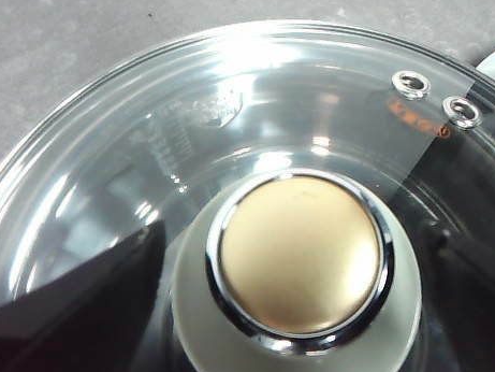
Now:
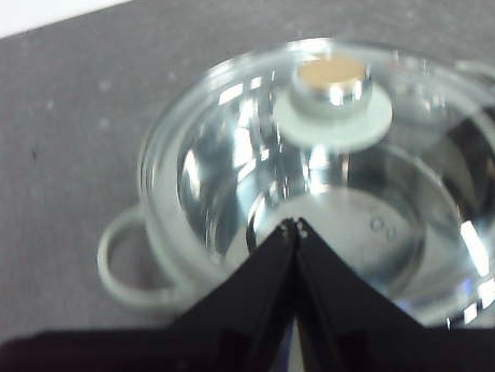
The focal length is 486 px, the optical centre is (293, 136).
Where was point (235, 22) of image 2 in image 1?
out of view
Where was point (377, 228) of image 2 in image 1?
hidden
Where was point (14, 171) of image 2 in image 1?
out of view
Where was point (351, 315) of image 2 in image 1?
on the gripper
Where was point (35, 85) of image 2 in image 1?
out of view
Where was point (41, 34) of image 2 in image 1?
out of view
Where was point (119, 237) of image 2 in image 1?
out of view
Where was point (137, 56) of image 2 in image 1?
out of view
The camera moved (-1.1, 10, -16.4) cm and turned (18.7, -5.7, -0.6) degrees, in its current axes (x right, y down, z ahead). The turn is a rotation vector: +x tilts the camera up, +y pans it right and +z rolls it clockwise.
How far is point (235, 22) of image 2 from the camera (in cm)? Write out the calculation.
Match in image 1: out of view, so can't triangulate
Depth ≈ 69.4 cm
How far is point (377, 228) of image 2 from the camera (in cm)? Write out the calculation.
Match in image 1: hidden, so can't triangulate
Depth ≈ 41.4 cm
